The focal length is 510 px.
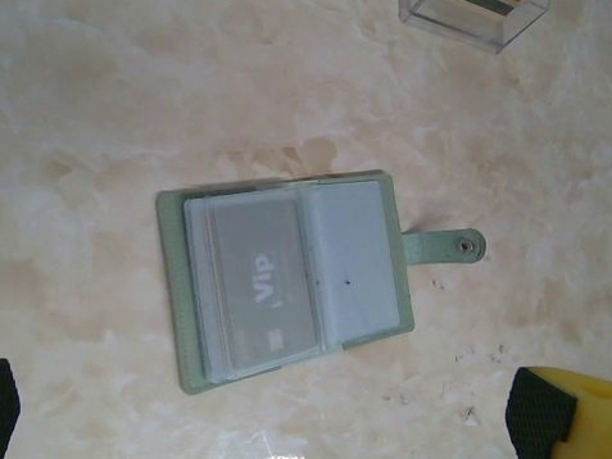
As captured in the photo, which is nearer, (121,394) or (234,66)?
(121,394)

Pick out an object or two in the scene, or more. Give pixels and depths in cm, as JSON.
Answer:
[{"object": "grey card", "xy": [262, 290], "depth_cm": 27.8}, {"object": "card holder", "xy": [293, 277], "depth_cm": 28.9}]

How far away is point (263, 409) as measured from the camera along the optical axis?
28.3cm

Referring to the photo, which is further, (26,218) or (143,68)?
(143,68)

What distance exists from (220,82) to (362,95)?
103 mm

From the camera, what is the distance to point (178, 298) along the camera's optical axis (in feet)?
0.842

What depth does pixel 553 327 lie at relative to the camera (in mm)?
430

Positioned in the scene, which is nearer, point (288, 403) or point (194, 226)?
point (194, 226)

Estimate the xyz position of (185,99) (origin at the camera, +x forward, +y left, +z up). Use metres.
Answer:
(0.270, 0.066, 0.072)

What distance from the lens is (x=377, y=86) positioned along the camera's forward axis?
347 millimetres

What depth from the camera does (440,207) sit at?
370 millimetres

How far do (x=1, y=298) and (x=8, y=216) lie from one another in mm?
37

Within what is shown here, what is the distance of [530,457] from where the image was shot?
0.093 metres

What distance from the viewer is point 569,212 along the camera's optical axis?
0.455 metres

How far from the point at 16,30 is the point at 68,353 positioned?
15.7cm

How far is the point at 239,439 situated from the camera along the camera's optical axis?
10.79 inches

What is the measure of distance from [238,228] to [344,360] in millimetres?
110

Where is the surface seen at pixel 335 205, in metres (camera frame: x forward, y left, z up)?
(0.311, -0.017, 0.015)
